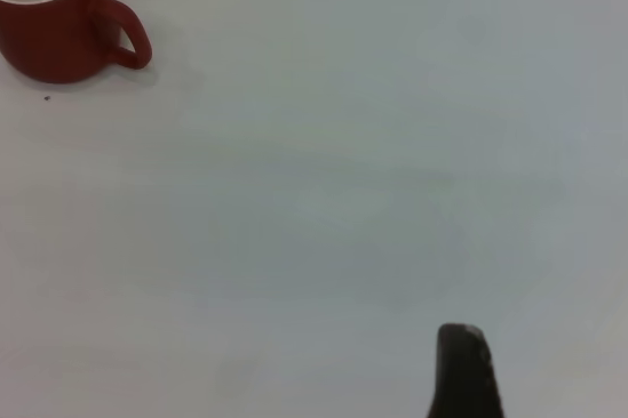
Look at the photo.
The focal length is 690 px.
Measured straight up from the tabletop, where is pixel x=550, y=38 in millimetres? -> around 0 millimetres
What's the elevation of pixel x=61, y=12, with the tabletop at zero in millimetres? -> around 77 millimetres
